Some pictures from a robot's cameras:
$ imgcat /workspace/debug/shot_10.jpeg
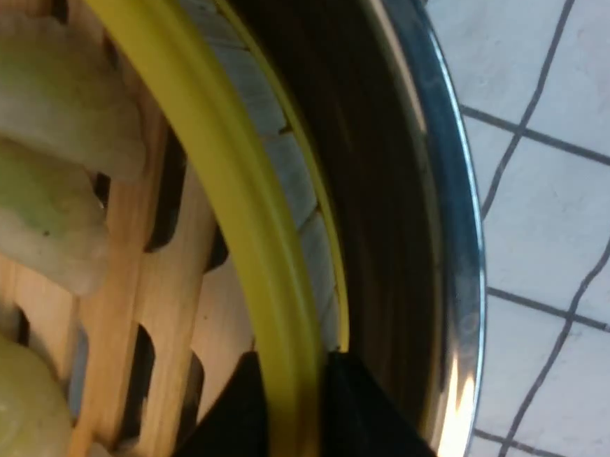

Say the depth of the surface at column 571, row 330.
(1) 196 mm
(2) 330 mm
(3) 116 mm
(1) 196 mm
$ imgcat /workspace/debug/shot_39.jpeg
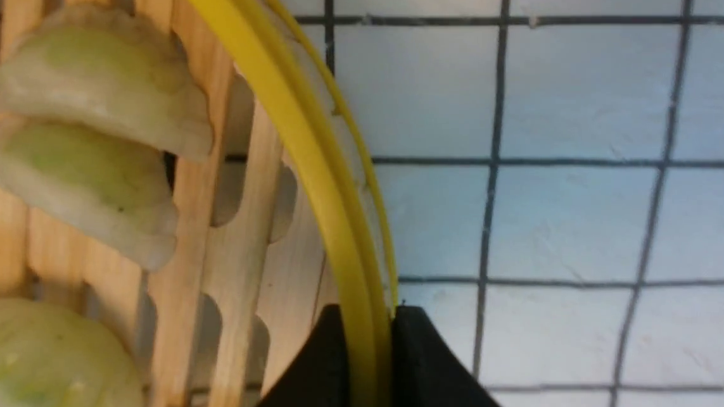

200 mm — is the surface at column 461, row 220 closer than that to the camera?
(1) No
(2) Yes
(2) Yes
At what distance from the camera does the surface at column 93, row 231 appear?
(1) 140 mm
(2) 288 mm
(1) 140 mm
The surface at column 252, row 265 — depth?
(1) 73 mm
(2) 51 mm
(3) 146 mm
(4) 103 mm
(3) 146 mm
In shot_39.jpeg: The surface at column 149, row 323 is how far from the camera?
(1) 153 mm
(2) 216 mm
(1) 153 mm
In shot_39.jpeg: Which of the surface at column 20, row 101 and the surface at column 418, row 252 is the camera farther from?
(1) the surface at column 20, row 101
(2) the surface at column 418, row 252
(2) the surface at column 418, row 252
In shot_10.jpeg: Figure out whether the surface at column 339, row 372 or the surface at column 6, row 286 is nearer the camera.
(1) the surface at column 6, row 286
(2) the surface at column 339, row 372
(2) the surface at column 339, row 372
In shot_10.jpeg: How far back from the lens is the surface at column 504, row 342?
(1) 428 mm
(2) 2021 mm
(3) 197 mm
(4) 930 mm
(3) 197 mm
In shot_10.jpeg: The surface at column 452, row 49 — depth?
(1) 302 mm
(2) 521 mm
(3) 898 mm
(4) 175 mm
(4) 175 mm
